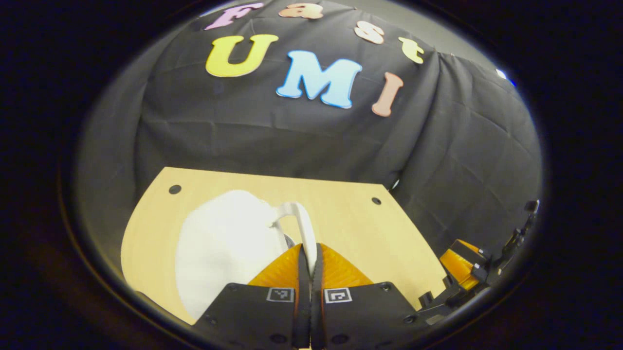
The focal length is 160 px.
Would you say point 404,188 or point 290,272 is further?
point 404,188

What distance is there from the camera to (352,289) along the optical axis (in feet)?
0.202

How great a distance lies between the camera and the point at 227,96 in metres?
0.596

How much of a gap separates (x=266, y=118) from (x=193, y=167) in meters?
0.586

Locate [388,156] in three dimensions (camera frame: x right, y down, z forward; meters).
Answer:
(0.514, -0.166, 0.942)

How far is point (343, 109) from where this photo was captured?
0.731 meters

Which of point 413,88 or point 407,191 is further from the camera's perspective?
point 407,191

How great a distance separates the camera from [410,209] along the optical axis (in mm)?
1041

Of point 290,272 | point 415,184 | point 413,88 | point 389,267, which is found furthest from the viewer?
point 415,184

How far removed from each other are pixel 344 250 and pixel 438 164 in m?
1.013

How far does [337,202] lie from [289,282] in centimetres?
61.4

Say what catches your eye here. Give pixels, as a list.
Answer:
- lid handle [301, 226]

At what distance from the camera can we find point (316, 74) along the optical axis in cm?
60.1

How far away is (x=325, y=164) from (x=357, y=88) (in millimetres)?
529

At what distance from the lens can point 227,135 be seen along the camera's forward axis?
0.716 metres

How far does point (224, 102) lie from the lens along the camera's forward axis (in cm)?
60.9

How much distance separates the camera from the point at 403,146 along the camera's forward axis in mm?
900

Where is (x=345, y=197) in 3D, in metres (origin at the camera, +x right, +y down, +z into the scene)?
(0.163, 0.103, 0.723)
